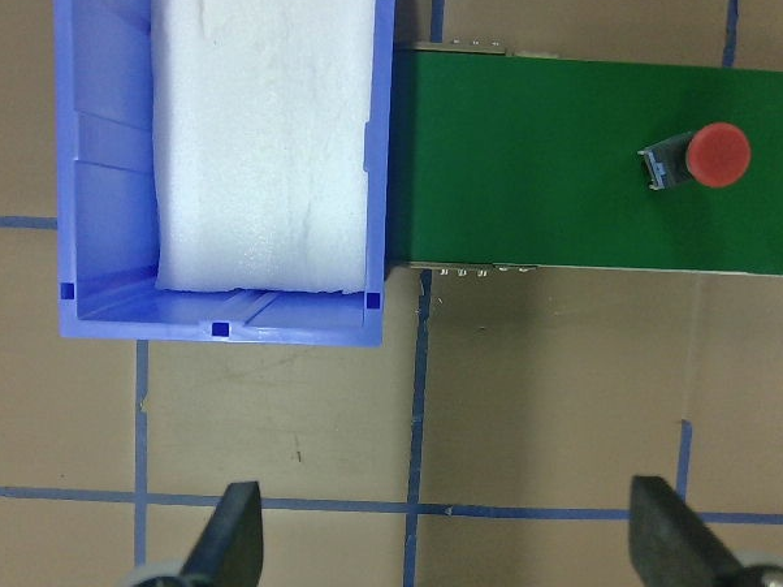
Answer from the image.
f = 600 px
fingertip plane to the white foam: 32cm.
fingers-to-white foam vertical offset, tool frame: Up 20cm.
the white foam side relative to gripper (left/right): Left.
